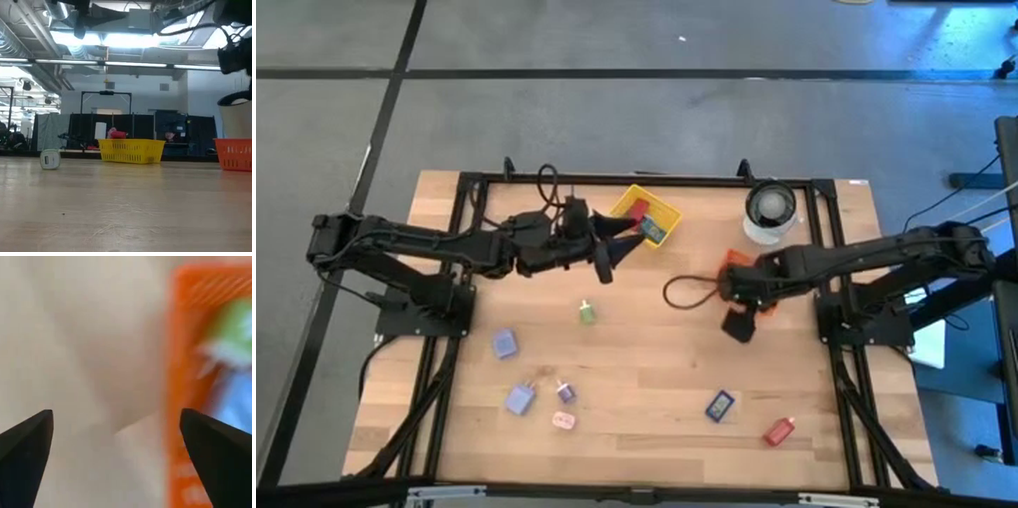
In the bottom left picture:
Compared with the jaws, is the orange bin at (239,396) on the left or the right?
Right.
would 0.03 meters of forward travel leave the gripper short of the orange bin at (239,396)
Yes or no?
Yes.
